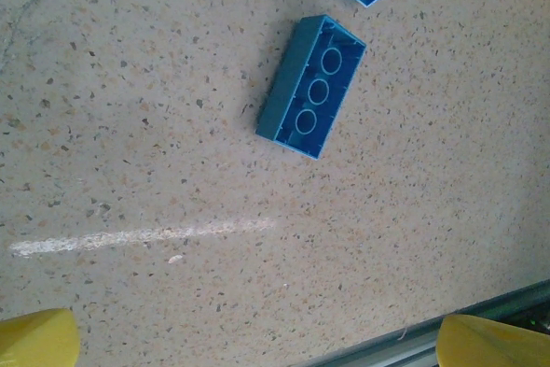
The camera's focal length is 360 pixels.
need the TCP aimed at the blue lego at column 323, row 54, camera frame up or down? Nudge it up.
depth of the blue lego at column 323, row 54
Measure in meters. The blue lego at column 323, row 54 sits about 0.176 meters away.
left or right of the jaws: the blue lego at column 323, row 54 My answer: right.
